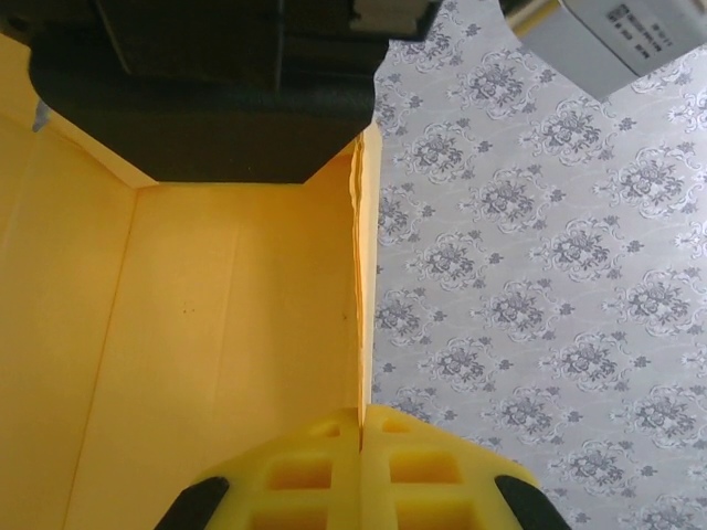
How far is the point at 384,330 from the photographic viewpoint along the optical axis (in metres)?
0.50

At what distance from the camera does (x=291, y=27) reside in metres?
0.06

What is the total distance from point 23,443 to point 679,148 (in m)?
0.51

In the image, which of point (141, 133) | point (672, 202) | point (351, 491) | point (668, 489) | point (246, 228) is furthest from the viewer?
point (668, 489)

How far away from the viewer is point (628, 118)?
1.327 ft

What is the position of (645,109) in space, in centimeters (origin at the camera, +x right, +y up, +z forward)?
(27.2, 14.6, 40.0)

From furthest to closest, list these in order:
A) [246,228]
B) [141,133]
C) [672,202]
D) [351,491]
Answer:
1. [672,202]
2. [246,228]
3. [141,133]
4. [351,491]

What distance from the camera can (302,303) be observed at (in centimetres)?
17.6

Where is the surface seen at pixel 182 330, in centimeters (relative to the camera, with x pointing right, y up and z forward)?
(-7.1, -2.7, 17.8)

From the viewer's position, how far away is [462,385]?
0.48 m

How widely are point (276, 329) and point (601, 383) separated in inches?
15.88

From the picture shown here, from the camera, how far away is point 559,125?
0.42m

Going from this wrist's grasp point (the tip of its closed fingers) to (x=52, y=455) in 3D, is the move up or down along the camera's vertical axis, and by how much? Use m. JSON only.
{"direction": "down", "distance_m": 0.031}

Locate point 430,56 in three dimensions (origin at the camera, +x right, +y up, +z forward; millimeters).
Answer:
(78, 217, 445)

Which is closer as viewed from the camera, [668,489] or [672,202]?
[672,202]

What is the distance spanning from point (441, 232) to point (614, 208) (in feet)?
0.55

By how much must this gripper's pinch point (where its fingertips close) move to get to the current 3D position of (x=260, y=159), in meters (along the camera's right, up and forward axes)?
(-0.022, 0.059, 0.003)

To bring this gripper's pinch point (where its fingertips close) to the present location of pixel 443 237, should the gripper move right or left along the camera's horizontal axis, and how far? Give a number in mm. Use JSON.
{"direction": "right", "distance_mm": 94}

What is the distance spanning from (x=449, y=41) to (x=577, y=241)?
0.24 metres

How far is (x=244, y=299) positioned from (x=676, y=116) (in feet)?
1.42

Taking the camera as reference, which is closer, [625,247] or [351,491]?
[351,491]

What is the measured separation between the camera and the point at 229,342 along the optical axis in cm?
17.5

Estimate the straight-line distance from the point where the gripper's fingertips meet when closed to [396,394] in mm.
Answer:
430

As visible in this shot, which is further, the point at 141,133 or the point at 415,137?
the point at 415,137

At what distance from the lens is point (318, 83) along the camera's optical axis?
79mm

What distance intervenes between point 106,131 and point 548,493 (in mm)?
545

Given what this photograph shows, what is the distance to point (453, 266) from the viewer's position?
468 mm
